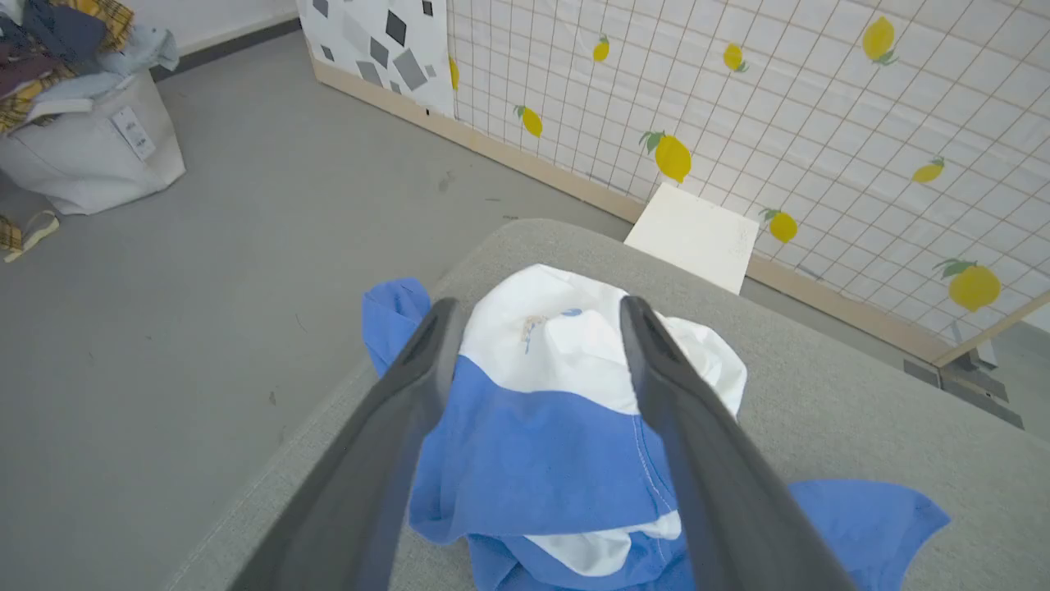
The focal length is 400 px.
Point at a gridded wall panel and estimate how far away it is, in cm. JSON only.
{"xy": [819, 99], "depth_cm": 62.9}
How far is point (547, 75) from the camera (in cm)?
84.2
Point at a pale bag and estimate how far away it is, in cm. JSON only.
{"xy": [91, 155], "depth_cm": 77.1}
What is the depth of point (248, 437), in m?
0.615
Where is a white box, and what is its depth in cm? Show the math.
Location: (693, 234)
Edges: (643, 210), (750, 258)
Apparent size = sqrt((750 - 643)^2 + (258 - 210)^2) = 117 px
Physical size ≈ 21.6 cm
Distance = focal length * physical size / apparent size = 400 * 21.6 / 117 = 73.8 cm
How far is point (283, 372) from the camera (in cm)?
68.4
